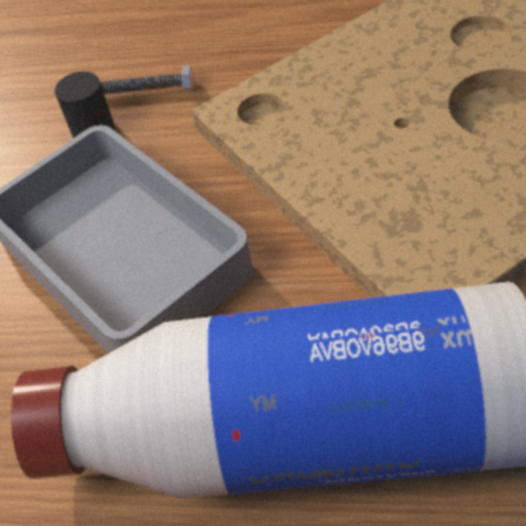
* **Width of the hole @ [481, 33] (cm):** 2.4
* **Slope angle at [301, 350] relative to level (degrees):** 2
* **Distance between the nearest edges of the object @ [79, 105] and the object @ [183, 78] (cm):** 1.0
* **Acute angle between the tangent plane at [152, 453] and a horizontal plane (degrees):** 59
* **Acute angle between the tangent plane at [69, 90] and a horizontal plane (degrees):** 0
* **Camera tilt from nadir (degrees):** 39
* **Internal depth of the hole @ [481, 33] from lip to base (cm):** 0.4
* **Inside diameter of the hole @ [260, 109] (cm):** 1.8
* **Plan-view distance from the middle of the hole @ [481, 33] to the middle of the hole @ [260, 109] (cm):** 9.3
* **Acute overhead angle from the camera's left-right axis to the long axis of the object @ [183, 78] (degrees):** 0
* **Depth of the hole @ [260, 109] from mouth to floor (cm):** 0.6
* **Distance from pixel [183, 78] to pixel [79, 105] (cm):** 4.7
